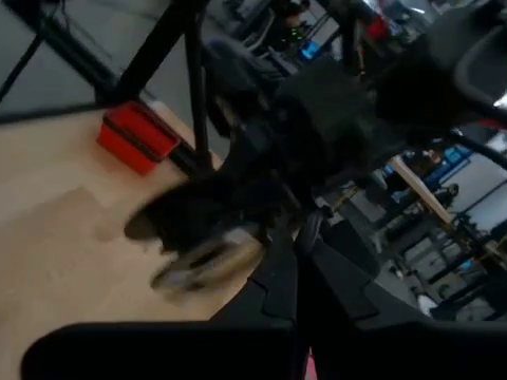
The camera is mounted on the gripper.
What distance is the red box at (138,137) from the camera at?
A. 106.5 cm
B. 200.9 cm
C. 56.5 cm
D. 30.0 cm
C. 56.5 cm
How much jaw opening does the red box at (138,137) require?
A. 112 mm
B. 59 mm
A. 112 mm
